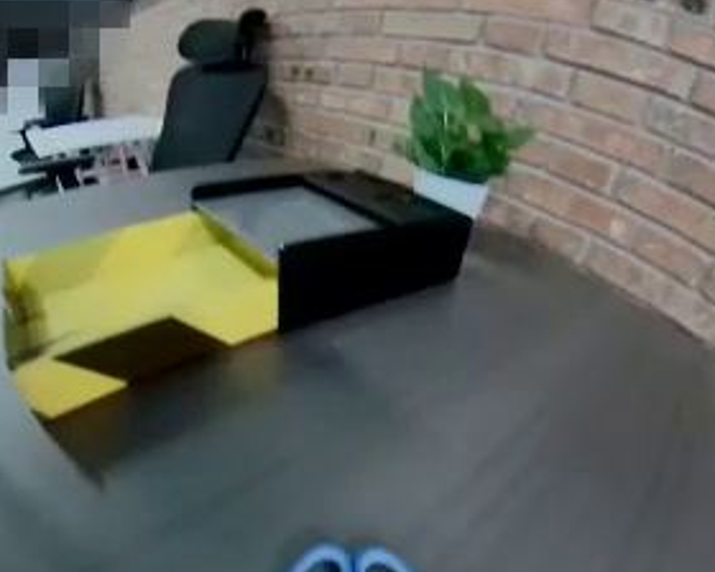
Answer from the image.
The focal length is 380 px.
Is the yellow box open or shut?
Open

For this image, determine the depth of the spot at (289,60).
About 964 millimeters from the camera.

what depth is the small potted plant at pixel (460,136) at
About 470 millimeters from the camera.

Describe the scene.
A black and yellow box-like container sits on a dark tabletop, with a leafy green plant in a white pot behind it. A black chair with a headrest and a white table are in the background, beside a brick wall. Two blue gripper tips show at the bottom edge.

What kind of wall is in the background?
It is a brick wall.

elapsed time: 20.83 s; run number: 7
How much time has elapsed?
20.83 s

